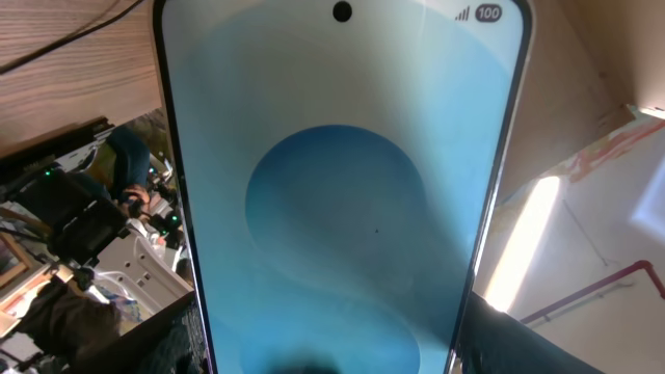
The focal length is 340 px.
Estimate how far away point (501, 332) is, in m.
0.071
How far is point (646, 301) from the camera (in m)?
2.228
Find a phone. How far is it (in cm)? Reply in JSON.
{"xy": [340, 99], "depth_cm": 7.1}
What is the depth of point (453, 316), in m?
0.091
